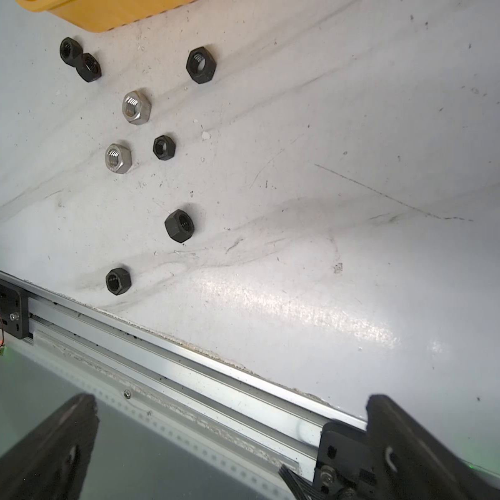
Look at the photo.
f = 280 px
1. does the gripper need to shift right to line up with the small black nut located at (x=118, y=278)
no
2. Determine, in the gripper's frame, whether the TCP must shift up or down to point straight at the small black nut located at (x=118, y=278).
down
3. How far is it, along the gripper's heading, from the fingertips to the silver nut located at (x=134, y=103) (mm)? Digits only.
226
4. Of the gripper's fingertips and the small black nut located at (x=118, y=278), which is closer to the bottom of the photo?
the gripper's fingertips
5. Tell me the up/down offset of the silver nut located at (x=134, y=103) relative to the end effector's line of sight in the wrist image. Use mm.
86 up
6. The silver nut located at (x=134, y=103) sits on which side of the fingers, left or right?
left
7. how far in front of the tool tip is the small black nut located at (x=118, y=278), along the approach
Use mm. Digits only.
190
